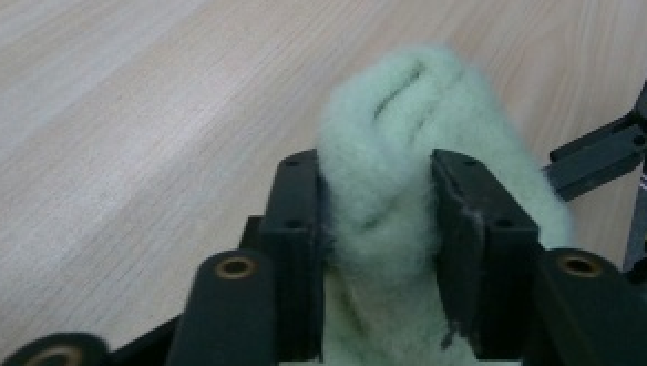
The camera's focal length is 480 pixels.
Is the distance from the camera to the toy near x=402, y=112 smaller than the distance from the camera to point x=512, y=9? Yes.
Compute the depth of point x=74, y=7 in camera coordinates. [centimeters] The camera is 15.9 centimeters from point x=74, y=7.
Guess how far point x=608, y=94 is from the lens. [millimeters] About 230 millimeters.
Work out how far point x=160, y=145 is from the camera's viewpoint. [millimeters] Depth: 149 millimeters.
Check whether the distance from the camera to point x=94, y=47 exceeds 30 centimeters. No.
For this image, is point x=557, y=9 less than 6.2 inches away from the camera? No.
